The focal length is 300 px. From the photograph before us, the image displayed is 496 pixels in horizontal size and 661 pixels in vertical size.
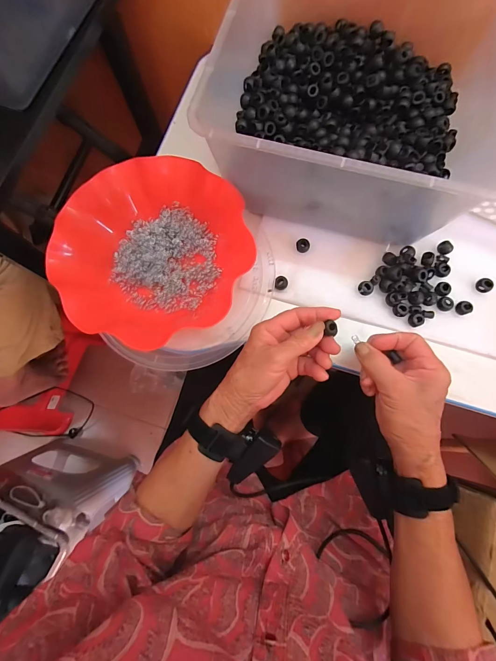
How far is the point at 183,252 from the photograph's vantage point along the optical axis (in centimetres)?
39.3

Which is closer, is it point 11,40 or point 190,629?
point 190,629

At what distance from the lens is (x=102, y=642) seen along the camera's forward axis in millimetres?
193

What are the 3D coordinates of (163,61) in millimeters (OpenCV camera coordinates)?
(-143, -453, 511)

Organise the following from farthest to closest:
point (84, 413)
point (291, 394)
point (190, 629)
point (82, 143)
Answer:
point (84, 413) > point (291, 394) > point (82, 143) > point (190, 629)

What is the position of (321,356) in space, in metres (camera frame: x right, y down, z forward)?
(0.080, 0.028, 0.331)

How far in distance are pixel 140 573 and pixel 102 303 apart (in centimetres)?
27.7

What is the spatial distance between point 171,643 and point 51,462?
0.958 m

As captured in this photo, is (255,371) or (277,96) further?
(277,96)

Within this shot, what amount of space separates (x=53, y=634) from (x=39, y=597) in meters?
0.042

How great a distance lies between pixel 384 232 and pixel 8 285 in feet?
2.109

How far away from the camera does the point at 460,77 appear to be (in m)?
0.397

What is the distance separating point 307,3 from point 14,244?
481 millimetres

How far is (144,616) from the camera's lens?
224 mm

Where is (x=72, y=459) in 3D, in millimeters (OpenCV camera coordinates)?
(-589, 431, 1018)

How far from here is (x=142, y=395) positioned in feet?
2.970

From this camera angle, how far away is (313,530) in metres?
0.414

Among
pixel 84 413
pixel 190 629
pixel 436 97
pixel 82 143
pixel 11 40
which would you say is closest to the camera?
pixel 190 629

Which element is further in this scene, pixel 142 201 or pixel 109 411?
pixel 109 411

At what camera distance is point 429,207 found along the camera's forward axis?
0.371m

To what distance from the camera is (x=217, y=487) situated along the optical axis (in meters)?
0.446

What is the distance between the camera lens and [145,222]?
39.9 cm

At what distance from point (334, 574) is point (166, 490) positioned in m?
0.227
